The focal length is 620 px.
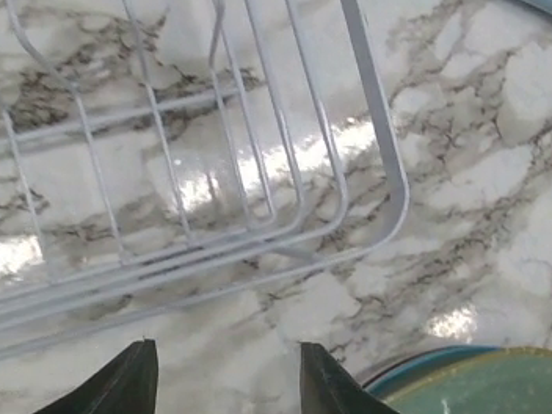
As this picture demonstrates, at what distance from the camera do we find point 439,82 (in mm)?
351

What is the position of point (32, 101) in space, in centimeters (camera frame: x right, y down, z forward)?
(-11.1, -4.8, 28.2)

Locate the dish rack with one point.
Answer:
(372, 101)

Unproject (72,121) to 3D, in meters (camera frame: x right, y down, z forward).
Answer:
(-0.094, -0.039, 0.287)

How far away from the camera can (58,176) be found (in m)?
0.28

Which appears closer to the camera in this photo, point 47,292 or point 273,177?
point 47,292

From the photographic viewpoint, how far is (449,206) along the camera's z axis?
13.58 inches

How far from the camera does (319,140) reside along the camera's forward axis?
1.065 ft

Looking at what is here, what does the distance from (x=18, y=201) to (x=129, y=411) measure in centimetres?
19.7

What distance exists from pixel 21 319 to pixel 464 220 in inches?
9.35

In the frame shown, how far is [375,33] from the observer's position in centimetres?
34.1

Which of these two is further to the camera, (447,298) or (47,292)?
(447,298)

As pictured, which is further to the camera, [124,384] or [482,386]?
[482,386]

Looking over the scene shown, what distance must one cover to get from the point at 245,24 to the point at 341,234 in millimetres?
116

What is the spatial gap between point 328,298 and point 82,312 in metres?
0.12

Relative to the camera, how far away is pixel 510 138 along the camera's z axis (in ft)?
1.19

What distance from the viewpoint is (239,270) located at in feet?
1.00

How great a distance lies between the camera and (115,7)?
0.30 meters
